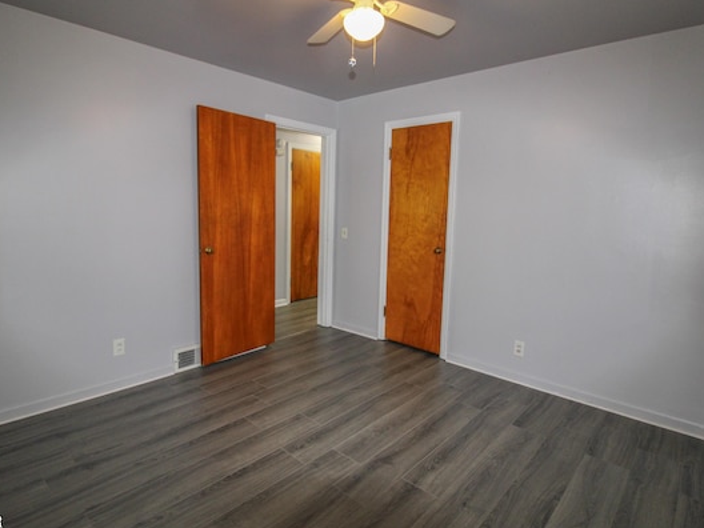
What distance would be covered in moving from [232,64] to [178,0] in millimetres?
1027

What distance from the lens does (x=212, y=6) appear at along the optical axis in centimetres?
220

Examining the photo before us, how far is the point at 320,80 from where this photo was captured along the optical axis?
11.7ft

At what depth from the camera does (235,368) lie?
332cm

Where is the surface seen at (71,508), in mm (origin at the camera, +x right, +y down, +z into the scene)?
(-1275, 1109, 1721)

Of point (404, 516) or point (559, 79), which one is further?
point (559, 79)

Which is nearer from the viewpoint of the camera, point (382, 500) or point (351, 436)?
point (382, 500)

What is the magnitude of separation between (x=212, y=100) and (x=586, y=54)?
2.78 meters

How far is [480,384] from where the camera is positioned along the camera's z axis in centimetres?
324

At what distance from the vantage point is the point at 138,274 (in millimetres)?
2882

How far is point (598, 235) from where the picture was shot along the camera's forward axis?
2881 mm

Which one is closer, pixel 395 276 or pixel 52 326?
pixel 52 326

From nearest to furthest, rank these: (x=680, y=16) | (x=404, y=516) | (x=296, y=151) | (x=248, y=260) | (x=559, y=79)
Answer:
(x=404, y=516)
(x=680, y=16)
(x=559, y=79)
(x=248, y=260)
(x=296, y=151)

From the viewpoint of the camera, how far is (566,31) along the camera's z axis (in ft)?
8.31

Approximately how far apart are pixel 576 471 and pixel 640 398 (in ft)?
3.10

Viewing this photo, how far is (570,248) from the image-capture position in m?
3.00

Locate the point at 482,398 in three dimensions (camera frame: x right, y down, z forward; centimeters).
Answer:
(96, 100, 302)

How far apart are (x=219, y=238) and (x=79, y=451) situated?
1756 mm

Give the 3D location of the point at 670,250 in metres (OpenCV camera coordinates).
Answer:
(2.01, -0.09, 2.65)

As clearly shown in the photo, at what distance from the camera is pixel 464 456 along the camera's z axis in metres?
2.29

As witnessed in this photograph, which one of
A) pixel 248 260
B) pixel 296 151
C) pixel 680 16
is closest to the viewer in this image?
pixel 680 16

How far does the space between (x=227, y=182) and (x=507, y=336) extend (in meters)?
2.65

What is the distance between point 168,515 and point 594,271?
9.81 feet
